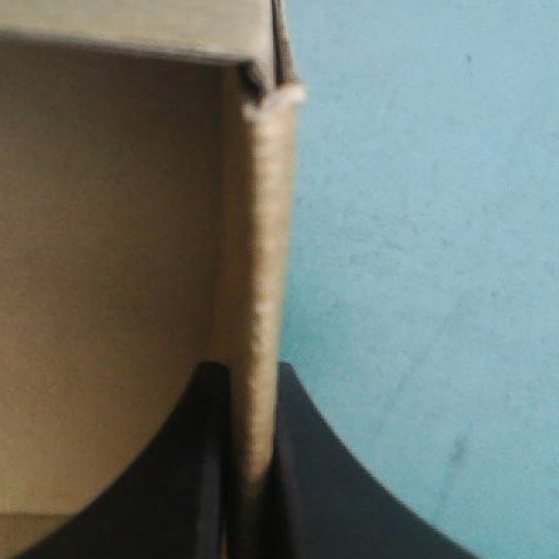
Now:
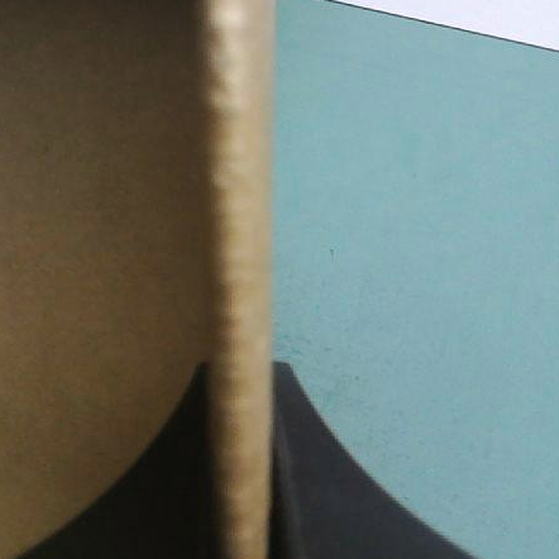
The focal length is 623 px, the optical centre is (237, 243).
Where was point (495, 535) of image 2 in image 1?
out of view
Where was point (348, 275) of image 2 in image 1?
[489, 106]
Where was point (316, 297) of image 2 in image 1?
[426, 148]
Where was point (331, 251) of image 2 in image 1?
[463, 57]
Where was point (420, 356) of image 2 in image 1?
out of view
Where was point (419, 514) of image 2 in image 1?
out of view
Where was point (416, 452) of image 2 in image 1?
out of view
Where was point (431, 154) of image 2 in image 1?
out of view
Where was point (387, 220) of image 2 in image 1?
out of view
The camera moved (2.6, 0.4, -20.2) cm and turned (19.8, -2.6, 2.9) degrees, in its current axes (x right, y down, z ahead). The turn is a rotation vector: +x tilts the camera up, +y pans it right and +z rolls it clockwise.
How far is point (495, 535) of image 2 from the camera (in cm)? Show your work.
Match in image 1: out of view, so can't triangulate
Depth by eye ~ 37.8 cm
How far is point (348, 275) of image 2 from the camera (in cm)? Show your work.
Match in image 1: (489, 106)
Lens distortion: small
Without the rotation = (489, 106) rotated by (-19.8, 2.6, -2.9) degrees = (516, 310)
Disparity in x = 516 - 348 = 168 px
Pixels from centre = 516 - 237 = 279 px
Depth = (focal length * move right - pixels from centre * move ahead) / disparity = (623 * 2.6 - 279 * (-20.2)) / 168 = (1619.8 - (-5635.8)) / 168 = 7255.6 / 168 = 43.2 cm
